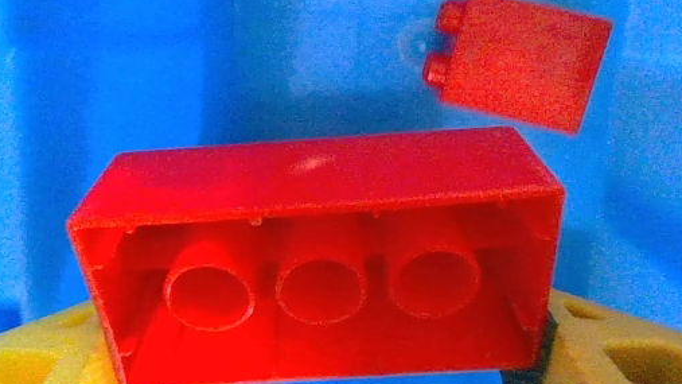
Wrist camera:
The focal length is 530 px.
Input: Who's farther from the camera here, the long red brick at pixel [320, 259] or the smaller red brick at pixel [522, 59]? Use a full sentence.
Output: Of the long red brick at pixel [320, 259] and the smaller red brick at pixel [522, 59], the more remote from the camera is the smaller red brick.
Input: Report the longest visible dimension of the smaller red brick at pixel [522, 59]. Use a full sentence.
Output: At full length, the smaller red brick at pixel [522, 59] measures close to 4.9 centimetres.
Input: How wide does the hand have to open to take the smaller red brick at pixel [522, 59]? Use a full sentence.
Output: The breadth of the smaller red brick at pixel [522, 59] is about 3.2 centimetres.
